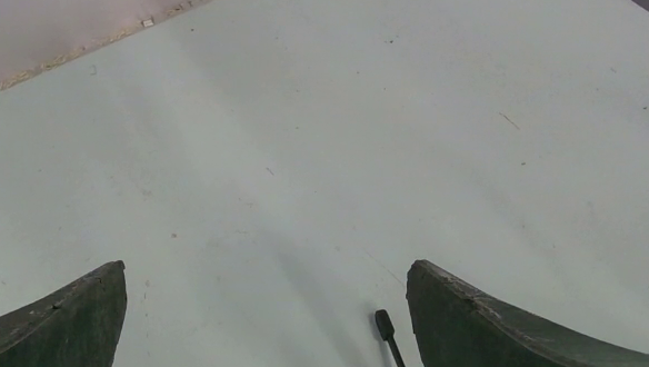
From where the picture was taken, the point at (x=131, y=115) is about 46.1 centimetres away.
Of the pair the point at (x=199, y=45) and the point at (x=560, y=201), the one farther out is the point at (x=199, y=45).
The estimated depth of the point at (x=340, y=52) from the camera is 52.4 centimetres.
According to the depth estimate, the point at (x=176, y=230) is 39.9 centimetres from the camera.
